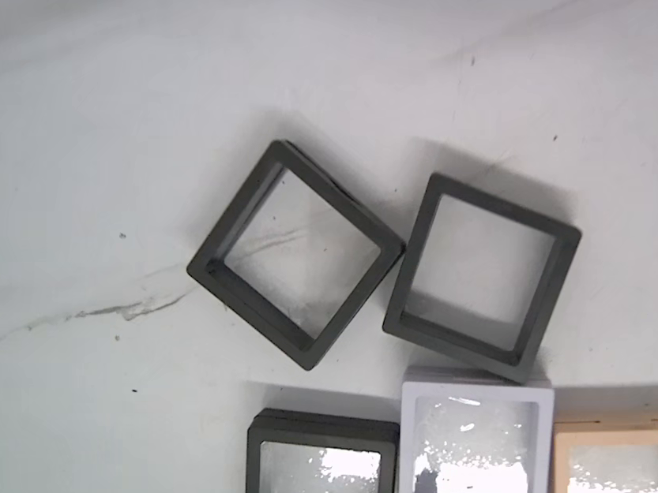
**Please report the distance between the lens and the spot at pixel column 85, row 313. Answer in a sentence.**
Measured from the camera, the spot at pixel column 85, row 313 is 27.8 centimeters away.

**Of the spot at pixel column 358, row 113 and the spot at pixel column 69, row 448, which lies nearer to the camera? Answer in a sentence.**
When the spot at pixel column 358, row 113 and the spot at pixel column 69, row 448 are compared by distance to the camera, the closer is the spot at pixel column 358, row 113.

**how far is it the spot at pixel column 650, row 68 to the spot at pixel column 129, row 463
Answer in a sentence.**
The distance of the spot at pixel column 650, row 68 from the spot at pixel column 129, row 463 is about 30.3 centimeters.

